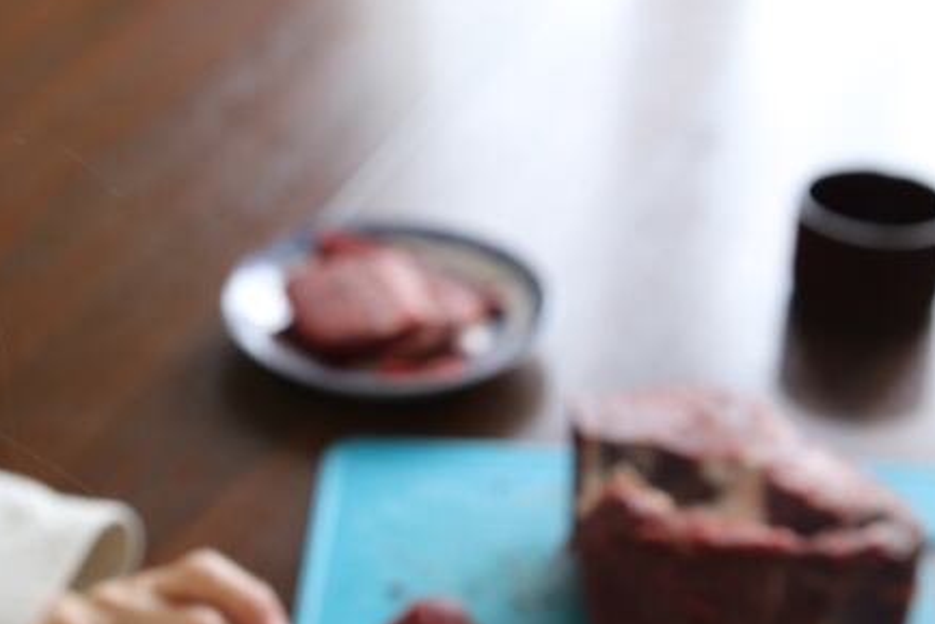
(1) Would the dark ceramic plate be more than 2m from the camera in this shot?
Solution: Nope.
(2) Tell me the distance from the camera to the spot at (633, 428). [meters]
Solution: About 1.21m.
(3) I'm wondering how far the dark ceramic plate at (432, 245) is from the block of dark red meat at (733, 553). [meters]
Solution: About 0.37m.
(4) What depth does the camera see the block of dark red meat at (733, 553) at? [meters]
Solution: About 1.14m.
(5) How much distance separates the camera from the spot at (344, 426)? [meters]
Solution: About 1.35m.
(6) The spot at (454, 143) and the spot at (860, 281): which of them is farther from the lens?
Solution: The spot at (454, 143).
(7) The spot at (860, 281) is how far from the spot at (633, 428)? [meters]
Solution: About 0.23m.
